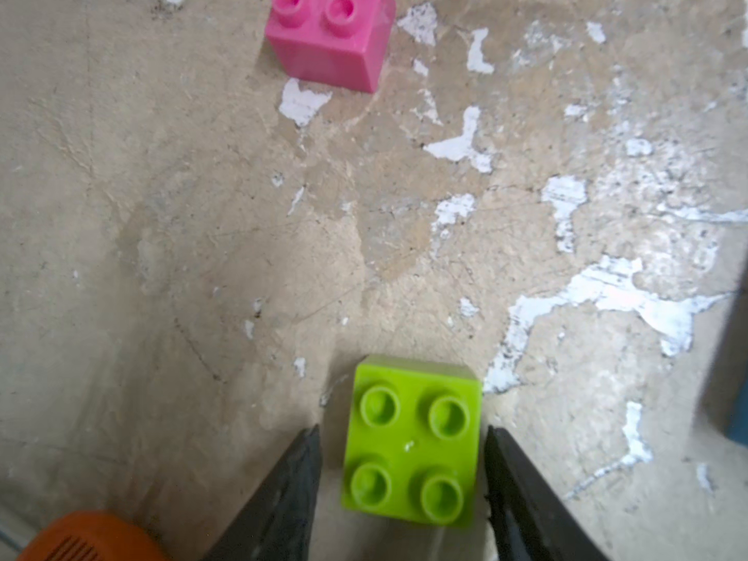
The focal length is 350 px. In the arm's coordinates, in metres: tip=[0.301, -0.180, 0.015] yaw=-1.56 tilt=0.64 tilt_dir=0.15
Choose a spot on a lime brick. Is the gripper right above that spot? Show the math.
Lime brick: at (411, 442)
Spot straight below the gripper: (407, 449)
Error right in the picture ≈ 0.002 m
Error up in the picture ≈ 0.006 m
Picture right, in the arm's axes = (cos(yaw), sin(yaw)) = (cos(-1.56), sin(-1.56)) = (0.011, -1.000)
Picture up, in the arm's axes = (-sin(yaw), cos(yaw)) = (1.000, 0.011)
Move = error right × picture right + error up × picture up = 0.002 × (0.011, -1.000) + 0.006 × (1.000, 0.011) = (0.006, -0.002) m
New position = tip + move = (0.301, -0.180) + (0.006, -0.002) = (0.307, -0.182) m
Length of the move = √(0.006² + (-0.002)²) = 0.006 m
Lined up (within 0.02 m)? 0.006 < 0.02, so yes
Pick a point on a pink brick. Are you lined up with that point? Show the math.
Pink brick: at (334, 18)
Spot straight below the gripper: (407, 449)
Error right in the picture ≈ -0.018 m
Error up in the picture ≈ 0.110 m
Picture right, in the arm's axes = (cos(yaw), sin(yaw)) = (cos(-1.56), sin(-1.56)) = (0.011, -1.000)
Picture up, in the arm's axes = (-sin(yaw), cos(yaw)) = (1.000, 0.011)
Move = error right × picture right + error up × picture up = -0.018 × (0.011, -1.000) + 0.110 × (1.000, 0.011) = (0.110, 0.019) m
New position = tip + move = (0.301, -0.180) + (0.110, 0.019) = (0.411, -0.161) m
Length of the move = √(0.110² + 0.019²) = 0.112 m
Lined up (within 0.02 m)? 0.112 ≥ 0.02, so no
